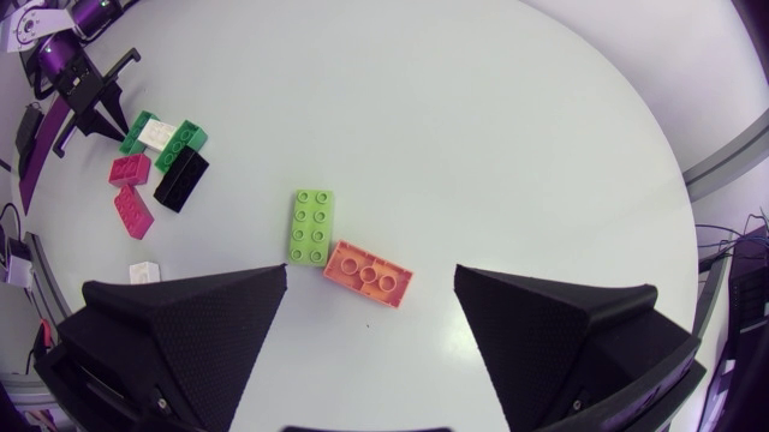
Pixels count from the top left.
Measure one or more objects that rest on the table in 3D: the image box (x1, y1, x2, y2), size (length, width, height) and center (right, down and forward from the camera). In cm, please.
- pink toy brick: [323, 240, 412, 308]; [6.3, 3.2, 2.2]; [-1.3, 4.7, 21.4] cm
- black toy brick: [154, 146, 209, 212]; [6.3, 2.9, 2.6]; [-20.4, -3.3, 22.1] cm
- green toy brick: [155, 120, 208, 173]; [6.4, 3.8, 2.1]; [-22.0, -6.8, 23.2] cm

